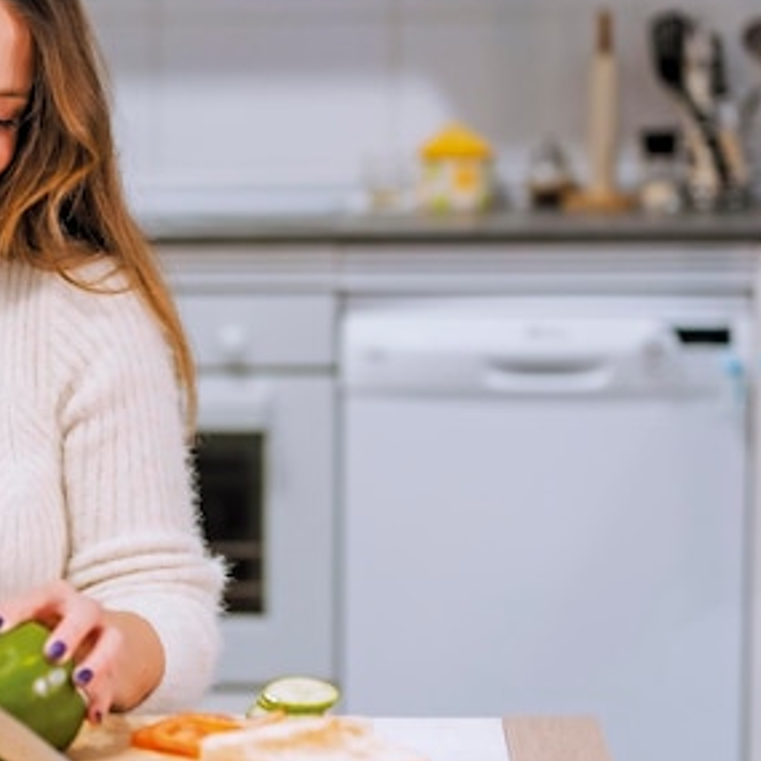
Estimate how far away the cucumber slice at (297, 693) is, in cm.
145.9
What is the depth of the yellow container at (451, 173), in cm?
377.3
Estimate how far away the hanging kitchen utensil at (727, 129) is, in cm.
372.3
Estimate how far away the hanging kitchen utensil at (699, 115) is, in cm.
371.7
